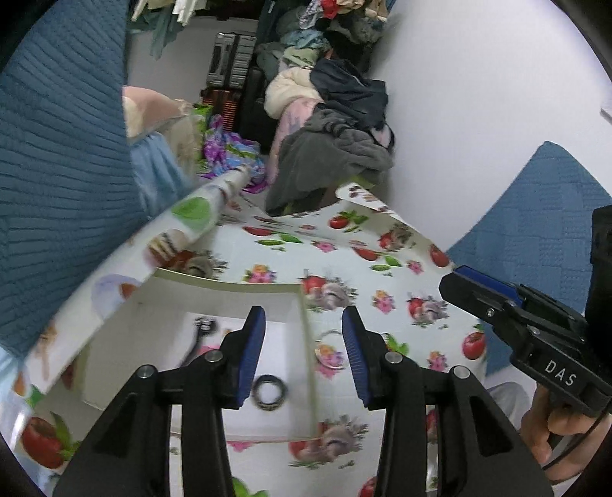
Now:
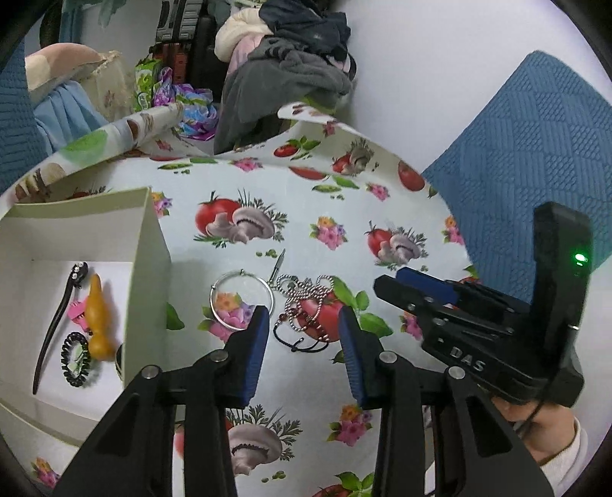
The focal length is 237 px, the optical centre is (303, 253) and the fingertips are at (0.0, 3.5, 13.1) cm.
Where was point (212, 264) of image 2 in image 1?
[311, 324]
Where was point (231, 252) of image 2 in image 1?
[324, 316]
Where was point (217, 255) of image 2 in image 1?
[315, 318]
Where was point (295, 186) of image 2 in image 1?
[360, 266]
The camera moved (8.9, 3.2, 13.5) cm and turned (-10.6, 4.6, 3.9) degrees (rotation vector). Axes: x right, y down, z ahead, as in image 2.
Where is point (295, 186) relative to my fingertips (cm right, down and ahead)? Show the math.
In image 1: (360, 266)
Lens distortion: small
With the camera's turn undone = (360, 266) rotated by (10.6, -4.6, -3.9) degrees = (340, 219)
Disparity in x = 340 - 295 = 45 px
Pixels from centre = 340 - 303 = 37 px
Depth = (focal length · move right - pixels from centre · move ahead) / disparity = (237 · 8.9 - 37 · 13.5) / 45 = (2109.3 - 499.5) / 45 = 1609.8 / 45 = 35.8 cm
Right of the camera ≈ -1.2 cm
Down from the camera ≈ -10.5 cm
Offset = (right, down, depth) - fingertips = (-1.2, -10.5, 35.8) - (0.0, 3.5, 13.1) = (-1.2, -14.0, 22.7) cm
Is that point where the fingertips would close? no
